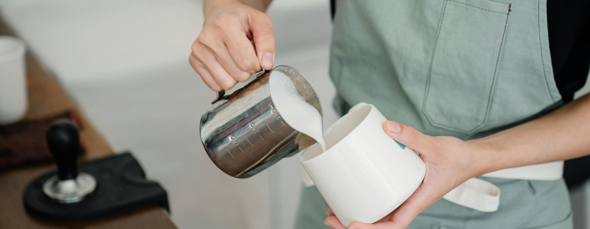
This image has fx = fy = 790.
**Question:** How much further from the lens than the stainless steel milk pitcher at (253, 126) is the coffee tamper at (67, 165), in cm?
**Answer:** about 13.9 cm

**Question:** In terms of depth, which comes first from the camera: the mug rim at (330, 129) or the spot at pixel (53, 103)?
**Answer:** the mug rim at (330, 129)

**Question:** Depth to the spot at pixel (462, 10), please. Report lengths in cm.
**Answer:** about 81.6 cm

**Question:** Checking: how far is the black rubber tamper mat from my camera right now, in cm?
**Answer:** about 88.5 cm

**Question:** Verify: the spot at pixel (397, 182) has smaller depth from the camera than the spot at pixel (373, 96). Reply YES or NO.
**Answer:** YES

